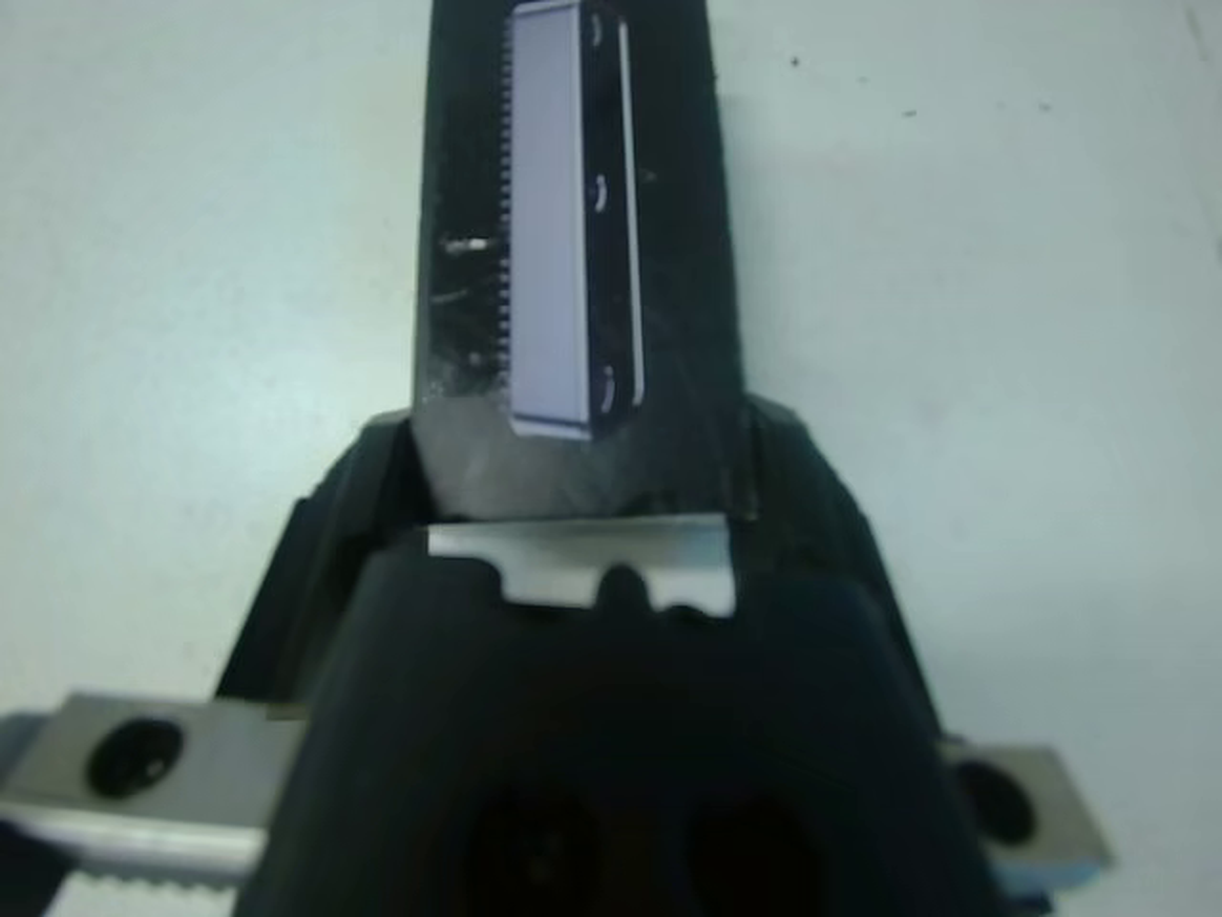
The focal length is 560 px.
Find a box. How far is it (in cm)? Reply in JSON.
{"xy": [579, 354], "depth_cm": 9.7}
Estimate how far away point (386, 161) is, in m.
0.143
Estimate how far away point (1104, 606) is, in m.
0.127
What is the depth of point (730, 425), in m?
0.092
